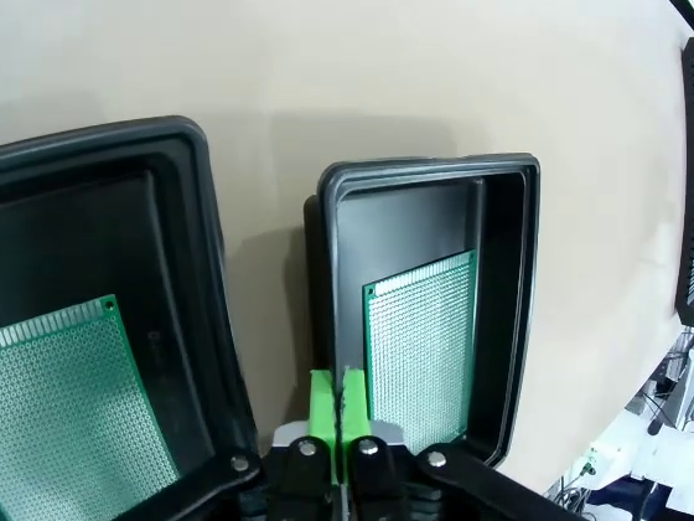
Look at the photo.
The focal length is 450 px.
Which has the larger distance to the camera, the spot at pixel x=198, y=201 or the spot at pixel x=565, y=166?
the spot at pixel x=565, y=166
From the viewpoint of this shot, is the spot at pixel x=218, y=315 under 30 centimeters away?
yes
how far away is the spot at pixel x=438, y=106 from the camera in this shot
approx. 21.5 centimeters
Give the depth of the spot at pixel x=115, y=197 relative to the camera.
approx. 13.1 centimeters
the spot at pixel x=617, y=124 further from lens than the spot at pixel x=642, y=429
no
